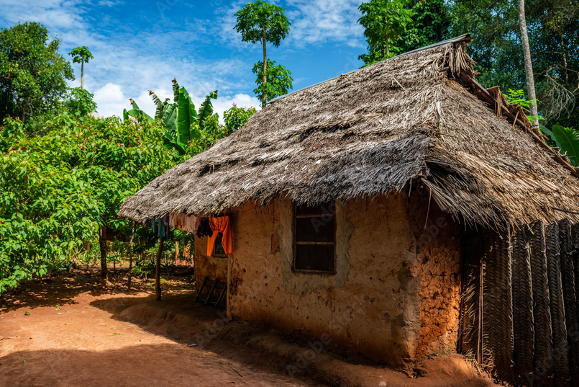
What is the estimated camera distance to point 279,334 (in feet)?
18.7

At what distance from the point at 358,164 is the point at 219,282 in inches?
202

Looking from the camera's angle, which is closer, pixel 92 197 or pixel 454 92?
pixel 454 92

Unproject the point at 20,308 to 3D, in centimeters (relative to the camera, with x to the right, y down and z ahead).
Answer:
(-563, 239, 788)

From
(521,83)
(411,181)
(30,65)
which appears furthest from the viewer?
(30,65)

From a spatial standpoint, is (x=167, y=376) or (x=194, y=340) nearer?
(x=167, y=376)

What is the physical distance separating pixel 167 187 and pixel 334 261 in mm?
4109

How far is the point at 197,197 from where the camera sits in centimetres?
643

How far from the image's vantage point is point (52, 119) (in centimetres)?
1153

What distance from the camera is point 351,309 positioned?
16.1 ft

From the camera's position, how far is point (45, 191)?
7.36 meters

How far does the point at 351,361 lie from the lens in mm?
4767

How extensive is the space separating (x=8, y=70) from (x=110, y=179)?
57.1 ft

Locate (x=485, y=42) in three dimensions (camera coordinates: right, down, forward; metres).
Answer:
(8.99, -6.91, 18.89)

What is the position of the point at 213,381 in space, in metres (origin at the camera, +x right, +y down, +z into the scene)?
(-0.92, 2.25, 4.58)

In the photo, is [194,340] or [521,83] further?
[521,83]

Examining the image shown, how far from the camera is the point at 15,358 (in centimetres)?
506

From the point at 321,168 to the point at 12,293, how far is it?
778 centimetres

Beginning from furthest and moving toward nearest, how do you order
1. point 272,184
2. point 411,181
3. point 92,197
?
point 92,197 > point 272,184 > point 411,181

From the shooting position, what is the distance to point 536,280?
4278 millimetres

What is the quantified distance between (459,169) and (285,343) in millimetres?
3221

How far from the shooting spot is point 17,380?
4.24 m

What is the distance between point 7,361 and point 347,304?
452cm
